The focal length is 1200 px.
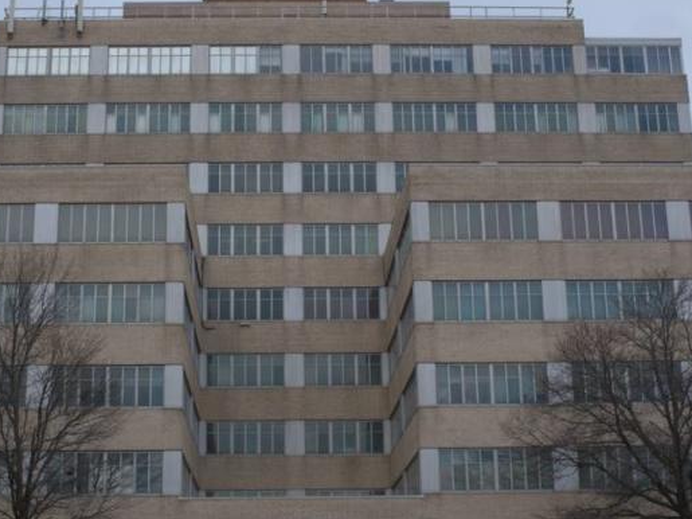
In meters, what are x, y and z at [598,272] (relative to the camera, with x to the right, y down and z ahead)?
(9.90, 0.51, 47.72)

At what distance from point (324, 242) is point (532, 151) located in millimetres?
11844

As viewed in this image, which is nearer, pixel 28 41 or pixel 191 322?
pixel 191 322

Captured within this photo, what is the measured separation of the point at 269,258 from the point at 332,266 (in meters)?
3.16

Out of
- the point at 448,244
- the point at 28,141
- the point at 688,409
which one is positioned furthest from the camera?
the point at 28,141

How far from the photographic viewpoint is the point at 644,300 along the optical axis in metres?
44.7

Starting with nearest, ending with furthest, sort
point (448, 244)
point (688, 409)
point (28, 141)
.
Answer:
point (688, 409), point (448, 244), point (28, 141)

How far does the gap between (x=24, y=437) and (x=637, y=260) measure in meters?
24.4

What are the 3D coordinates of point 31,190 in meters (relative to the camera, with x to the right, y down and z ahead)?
(-12.79, -2.82, 48.36)

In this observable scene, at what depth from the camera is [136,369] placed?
45944 millimetres

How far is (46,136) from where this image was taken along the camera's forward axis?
2395 inches

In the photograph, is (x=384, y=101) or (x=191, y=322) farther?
(x=384, y=101)

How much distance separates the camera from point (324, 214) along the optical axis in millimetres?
60509

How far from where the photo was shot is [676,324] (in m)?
44.2

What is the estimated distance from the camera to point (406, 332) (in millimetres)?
50461

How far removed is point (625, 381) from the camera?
40.7m

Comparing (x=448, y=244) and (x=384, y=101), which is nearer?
(x=448, y=244)

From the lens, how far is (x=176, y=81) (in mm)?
62581

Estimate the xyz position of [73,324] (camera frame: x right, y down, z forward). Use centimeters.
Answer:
(-1055, 251, 4592)

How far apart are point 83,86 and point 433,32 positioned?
735 inches

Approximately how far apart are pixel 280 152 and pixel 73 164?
34.5 feet

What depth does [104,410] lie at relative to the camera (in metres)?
44.2

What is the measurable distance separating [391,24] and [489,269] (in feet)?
71.5
